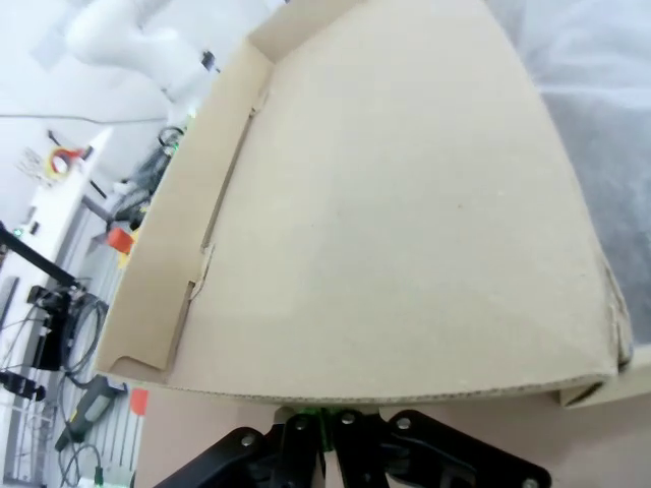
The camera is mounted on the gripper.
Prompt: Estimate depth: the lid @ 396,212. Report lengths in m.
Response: The camera is 0.133 m from the lid @ 396,212.

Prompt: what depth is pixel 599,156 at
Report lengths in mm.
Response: 144 mm or so.

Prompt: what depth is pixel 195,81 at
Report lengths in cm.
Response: Maybe 62.3 cm.

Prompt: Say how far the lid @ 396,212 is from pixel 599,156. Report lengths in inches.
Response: Around 4.6 in, point to point.

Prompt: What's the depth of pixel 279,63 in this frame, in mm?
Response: 303 mm from the camera.

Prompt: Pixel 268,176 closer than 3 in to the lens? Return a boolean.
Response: false

